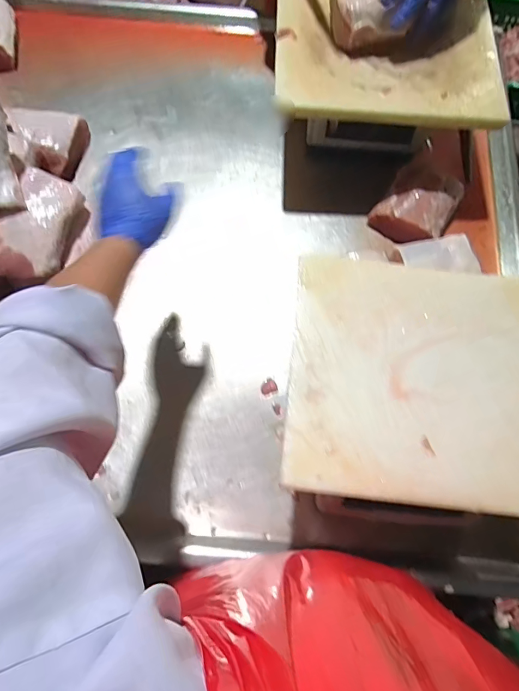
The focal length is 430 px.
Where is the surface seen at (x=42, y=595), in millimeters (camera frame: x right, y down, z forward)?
(-88, 101, 177)

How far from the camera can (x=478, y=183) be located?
0.850 meters

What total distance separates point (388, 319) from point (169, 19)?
3.255ft

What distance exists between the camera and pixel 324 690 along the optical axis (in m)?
0.203

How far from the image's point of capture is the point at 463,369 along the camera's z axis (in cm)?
52.7

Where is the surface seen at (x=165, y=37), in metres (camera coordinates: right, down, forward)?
(-0.223, -0.730, 1.043)

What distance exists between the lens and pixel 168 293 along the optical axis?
756 millimetres

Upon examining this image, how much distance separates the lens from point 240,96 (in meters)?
0.932

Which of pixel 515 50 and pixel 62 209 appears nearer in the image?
pixel 62 209

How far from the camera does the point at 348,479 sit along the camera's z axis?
18.70 inches

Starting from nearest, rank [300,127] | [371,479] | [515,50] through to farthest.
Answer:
1. [371,479]
2. [300,127]
3. [515,50]

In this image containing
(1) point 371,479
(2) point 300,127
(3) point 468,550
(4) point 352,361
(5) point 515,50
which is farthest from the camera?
(5) point 515,50

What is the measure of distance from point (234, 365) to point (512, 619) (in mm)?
960

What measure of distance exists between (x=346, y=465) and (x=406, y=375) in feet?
0.441

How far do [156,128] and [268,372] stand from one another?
0.563 m

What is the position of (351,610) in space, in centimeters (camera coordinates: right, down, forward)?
(6.3, 18.0, 29.2)

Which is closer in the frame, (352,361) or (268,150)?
(352,361)

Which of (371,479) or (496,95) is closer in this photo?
(371,479)

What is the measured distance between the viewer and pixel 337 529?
2.044 ft

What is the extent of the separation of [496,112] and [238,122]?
1.566ft

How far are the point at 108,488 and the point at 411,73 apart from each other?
2.687ft

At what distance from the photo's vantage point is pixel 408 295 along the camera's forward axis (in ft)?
1.840

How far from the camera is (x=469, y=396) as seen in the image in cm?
51.8
